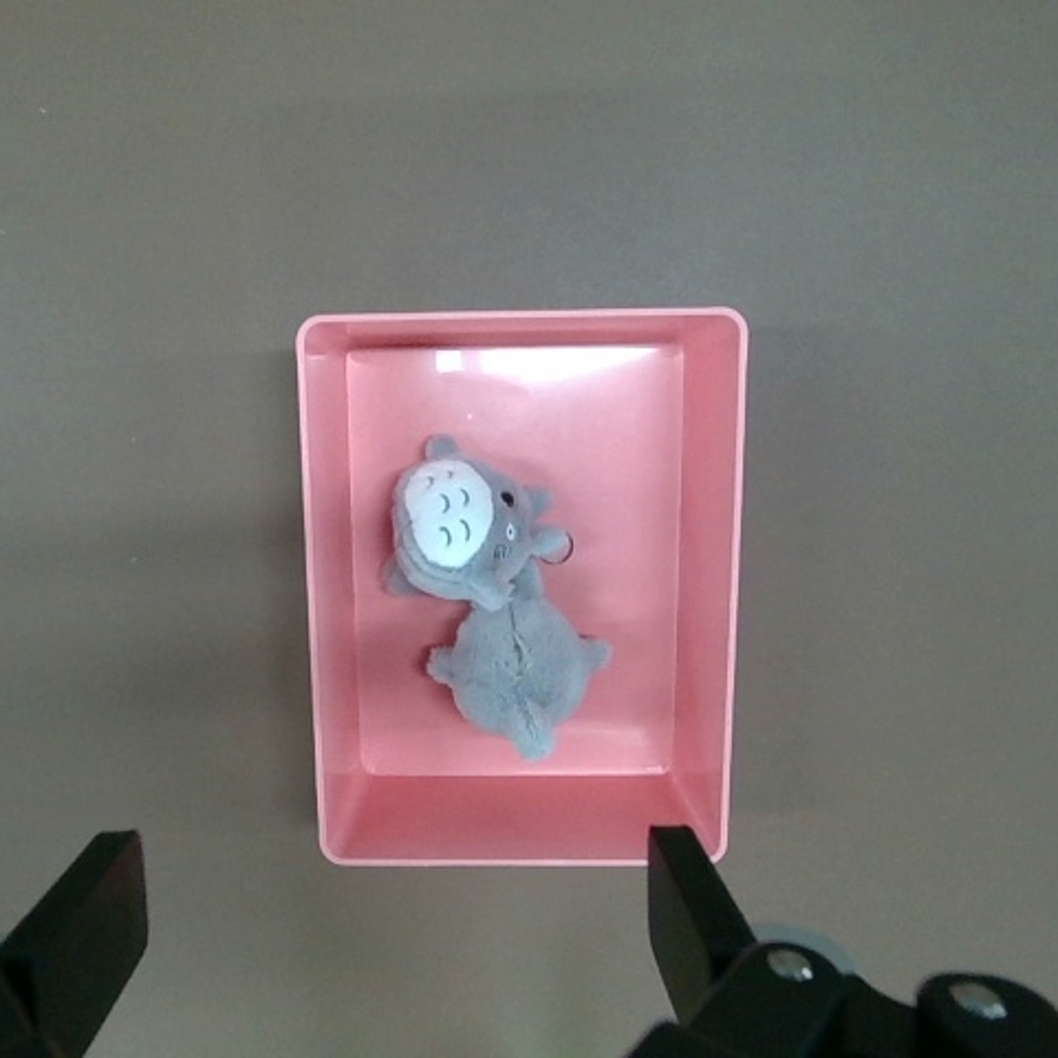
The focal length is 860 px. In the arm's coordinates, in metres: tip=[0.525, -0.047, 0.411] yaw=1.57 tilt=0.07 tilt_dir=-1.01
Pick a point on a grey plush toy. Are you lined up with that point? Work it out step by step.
Grey plush toy: pixel (470, 534)
Where the gripper would land: (462, 547)
Gap right in the picture ≈ 0.004 m
Gap up in the picture ≈ 0.007 m
Picture right, in the arm's axes = (cos(yaw), sin(yaw)) = (cos(1.57), sin(1.57)) = (0.001, 1.000)
Picture up, in the arm's axes = (-sin(yaw), cos(yaw)) = (-1.000, 0.001)
Move = gap right · picture right + gap up · picture up = 0.004 · (0.001, 1.000) + 0.007 · (-1.000, 0.001) = (-0.007, 0.004) m
New position = tip + move = (0.525, -0.047) + (-0.007, 0.004) = (0.518, -0.043) m
Length of the move = √((-0.007)² + 0.004²) = 0.008 m
Lined up (within 0.02 m)? 0.008 < 0.02, so yes
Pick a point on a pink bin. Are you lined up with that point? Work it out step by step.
Pink bin: pixel (611, 408)
Where the gripper would land: (462, 547)
Gap right in the picture ≈ 0.094 m
Gap up in the picture ≈ 0.078 m
Picture right, in the arm's axes = (cos(yaw), sin(yaw)) = (cos(1.57), sin(1.57)) = (0.001, 1.000)
Picture up, in the arm's axes = (-sin(yaw), cos(yaw)) = (-1.000, 0.001)
Move = gap right · picture right + gap up · picture up = 0.094 · (0.001, 1.000) + 0.078 · (-1.000, 0.001) = (-0.078, 0.094) m
New position = tip + move = (0.525, -0.047) + (-0.078, 0.094) = (0.447, 0.047) m
Length of the move = √((-0.078)² + 0.094²) = 0.122 m
Lined up (within 0.02 m)? 0.122 ≥ 0.02, so no
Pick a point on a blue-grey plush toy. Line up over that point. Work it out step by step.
Blue-grey plush toy: pixel (519, 671)
Where the gripper would land: (462, 547)
Gap right in the picture ≈ 0.033 m
Gap up in the picture ≈ -0.078 m
Picture right, in the arm's axes = (cos(yaw), sin(yaw)) = (cos(1.57), sin(1.57)) = (0.001, 1.000)
Picture up, in the arm's axes = (-sin(yaw), cos(yaw)) = (-1.000, 0.001)
Move = gap right · picture right + gap up · picture up = 0.033 · (0.001, 1.000) + (-0.078) · (-1.000, 0.001) = (0.078, 0.033) m
New position = tip + move = (0.525, -0.047) + (0.078, 0.033) = (0.603, -0.014) m
Length of the move = √(0.078² + 0.033²) = 0.085 m
Lined up already (within 0.02 m)? 0.085 ≥ 0.02, so no
